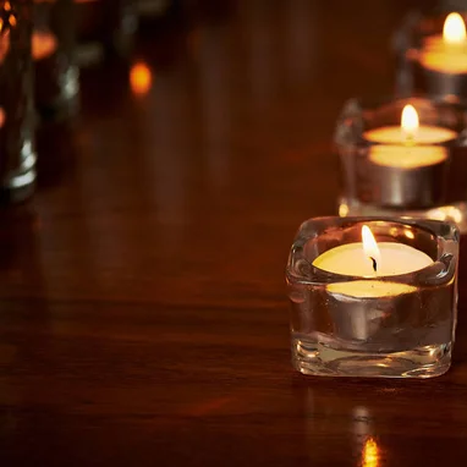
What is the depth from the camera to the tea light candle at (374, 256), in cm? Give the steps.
Edges: (312, 261), (433, 261)
Actual span parallel to the image plane ≈ 3.6 cm
Apparent span = 433 - 312 = 121 px
Focal length ≈ 1770 px
Distance from the camera = focal length × actual span / apparent span = 1770 × 3.6 / 121 = 52.7 cm
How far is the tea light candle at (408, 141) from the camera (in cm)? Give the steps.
Edges: (363, 136), (455, 136)
Actual span parallel to the image plane ≈ 3.1 cm
Apparent span = 455 - 363 = 92 px
Distance from the camera = focal length × actual span / apparent span = 1770 × 3.1 / 92 = 59.6 cm
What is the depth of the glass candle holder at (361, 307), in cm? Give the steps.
Edges: (289, 297), (458, 297)
Actual span parallel to the image plane ≈ 4.8 cm
Apparent span = 458 - 289 = 169 px
Distance from the camera = focal length × actual span / apparent span = 1770 × 4.8 / 169 = 50.3 cm
